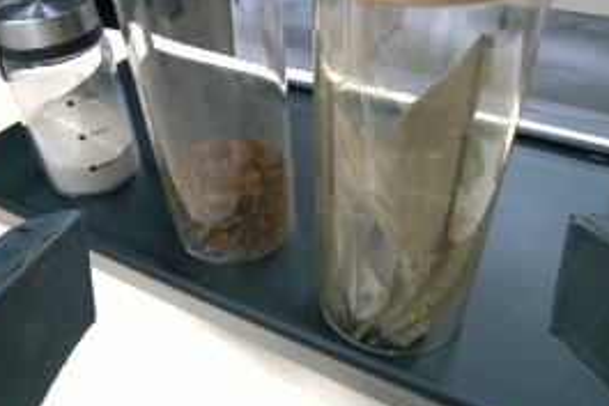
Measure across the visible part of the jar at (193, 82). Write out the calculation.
True size ~ 6.0 cm
Endpoints: (141, 97), (283, 59)
Size in the image = sqrt((283 - 141)**2 + (97 - 59)**2) = 147 px
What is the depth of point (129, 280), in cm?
25.8
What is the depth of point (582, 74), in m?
1.715
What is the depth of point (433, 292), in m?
0.183
